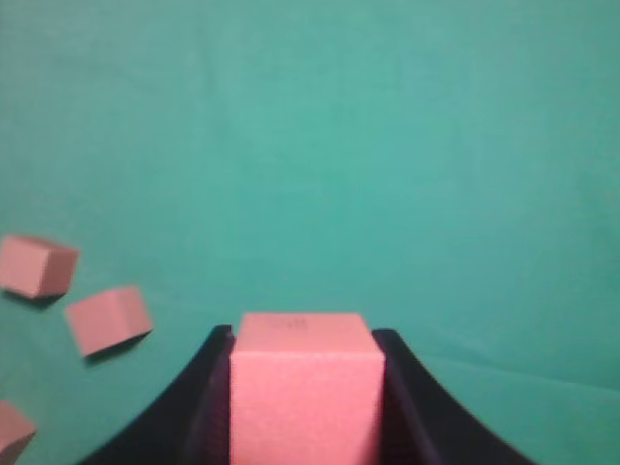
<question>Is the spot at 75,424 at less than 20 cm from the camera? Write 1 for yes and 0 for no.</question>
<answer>0</answer>
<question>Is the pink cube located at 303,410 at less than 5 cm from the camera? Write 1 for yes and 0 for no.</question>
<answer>0</answer>
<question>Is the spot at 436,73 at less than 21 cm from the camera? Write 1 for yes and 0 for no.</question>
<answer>0</answer>
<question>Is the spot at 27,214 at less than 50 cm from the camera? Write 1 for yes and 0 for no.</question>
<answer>1</answer>
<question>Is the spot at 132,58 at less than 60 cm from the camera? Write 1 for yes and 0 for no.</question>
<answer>1</answer>
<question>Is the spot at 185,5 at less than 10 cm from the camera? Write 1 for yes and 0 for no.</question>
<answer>0</answer>
